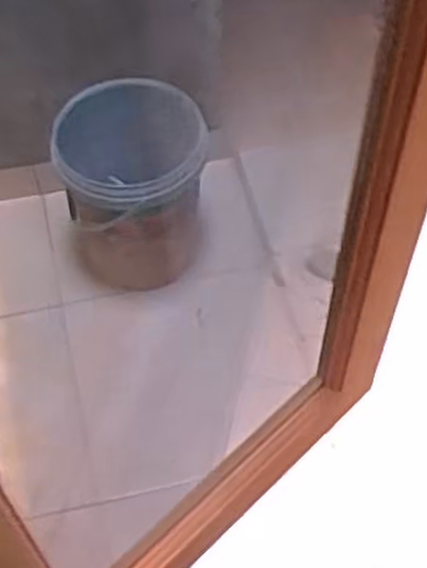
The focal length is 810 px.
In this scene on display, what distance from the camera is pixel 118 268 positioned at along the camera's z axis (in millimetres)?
1851

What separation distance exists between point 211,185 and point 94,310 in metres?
0.400

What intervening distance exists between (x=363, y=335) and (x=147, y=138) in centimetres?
117.4

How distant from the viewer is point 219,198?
1.958 m

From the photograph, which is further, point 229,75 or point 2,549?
point 229,75

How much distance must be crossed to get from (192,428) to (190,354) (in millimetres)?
194

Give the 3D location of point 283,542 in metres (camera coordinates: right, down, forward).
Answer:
(0.128, 0.473, 1.444)

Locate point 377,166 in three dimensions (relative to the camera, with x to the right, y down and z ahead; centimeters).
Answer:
(9.3, -6.5, 47.5)

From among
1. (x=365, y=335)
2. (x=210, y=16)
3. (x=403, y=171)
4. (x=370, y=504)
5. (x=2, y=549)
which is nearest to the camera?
(x=2, y=549)

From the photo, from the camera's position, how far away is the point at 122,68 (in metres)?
1.848

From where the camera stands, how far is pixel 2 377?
174.5 cm

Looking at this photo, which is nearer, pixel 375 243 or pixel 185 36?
pixel 375 243

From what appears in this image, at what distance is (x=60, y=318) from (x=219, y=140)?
56.8 centimetres

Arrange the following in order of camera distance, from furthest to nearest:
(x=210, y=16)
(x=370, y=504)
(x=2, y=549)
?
(x=210, y=16)
(x=370, y=504)
(x=2, y=549)

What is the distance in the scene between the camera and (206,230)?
191.8cm

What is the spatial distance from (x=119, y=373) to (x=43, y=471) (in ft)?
0.900

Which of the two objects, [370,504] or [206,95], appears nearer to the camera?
[370,504]

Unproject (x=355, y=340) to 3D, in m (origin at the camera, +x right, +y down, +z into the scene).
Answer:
(0.109, 0.044, 0.627)

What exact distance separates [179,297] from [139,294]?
0.097 metres

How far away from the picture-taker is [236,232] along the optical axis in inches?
77.92

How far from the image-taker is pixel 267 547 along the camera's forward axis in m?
1.436

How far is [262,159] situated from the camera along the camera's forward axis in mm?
1988

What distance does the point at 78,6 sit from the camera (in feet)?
5.740
